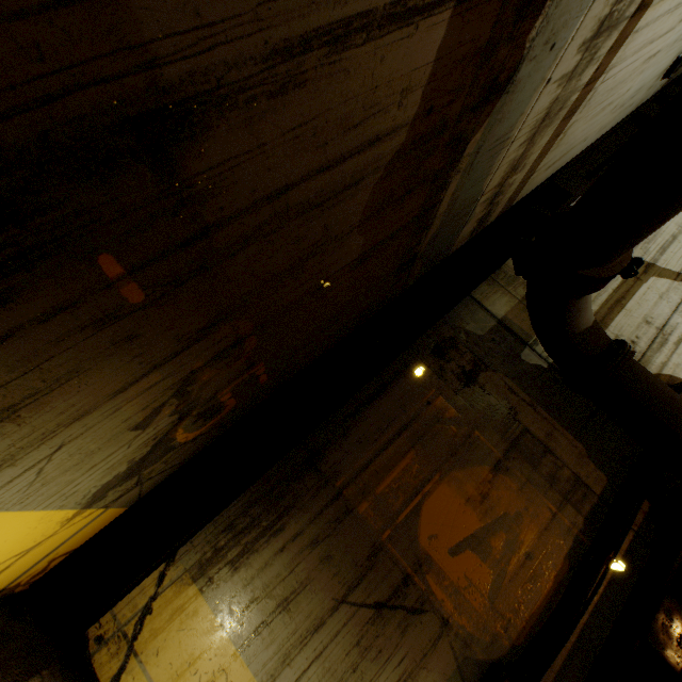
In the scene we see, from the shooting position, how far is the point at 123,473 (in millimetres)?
2213

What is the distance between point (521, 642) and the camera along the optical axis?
9.16ft

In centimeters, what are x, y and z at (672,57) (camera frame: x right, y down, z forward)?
(486, -415, 499)

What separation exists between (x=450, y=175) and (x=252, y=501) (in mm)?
3102

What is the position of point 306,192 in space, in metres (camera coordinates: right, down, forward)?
(-0.15, -0.64, 1.46)

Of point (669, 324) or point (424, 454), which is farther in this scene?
point (669, 324)

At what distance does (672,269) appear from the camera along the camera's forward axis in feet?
15.6

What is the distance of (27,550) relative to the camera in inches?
80.8

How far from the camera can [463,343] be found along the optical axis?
12.9 ft

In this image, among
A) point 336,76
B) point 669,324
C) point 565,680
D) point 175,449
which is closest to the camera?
point 336,76

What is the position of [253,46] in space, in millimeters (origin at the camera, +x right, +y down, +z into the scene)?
(-230, -771, 892)

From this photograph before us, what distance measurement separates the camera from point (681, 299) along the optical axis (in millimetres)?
4527

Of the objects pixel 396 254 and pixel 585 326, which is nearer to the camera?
pixel 396 254

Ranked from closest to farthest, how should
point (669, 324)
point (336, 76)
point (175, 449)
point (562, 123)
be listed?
point (336, 76)
point (175, 449)
point (562, 123)
point (669, 324)

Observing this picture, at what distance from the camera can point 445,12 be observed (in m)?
1.27

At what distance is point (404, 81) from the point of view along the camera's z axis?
139cm

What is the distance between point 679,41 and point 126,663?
8979mm

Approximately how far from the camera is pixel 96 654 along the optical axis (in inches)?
99.0

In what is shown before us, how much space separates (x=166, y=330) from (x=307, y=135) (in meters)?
0.98

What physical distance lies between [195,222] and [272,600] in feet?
9.71

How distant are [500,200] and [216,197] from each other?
3820 mm

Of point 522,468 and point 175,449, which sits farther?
point 522,468

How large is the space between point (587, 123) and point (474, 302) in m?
2.64
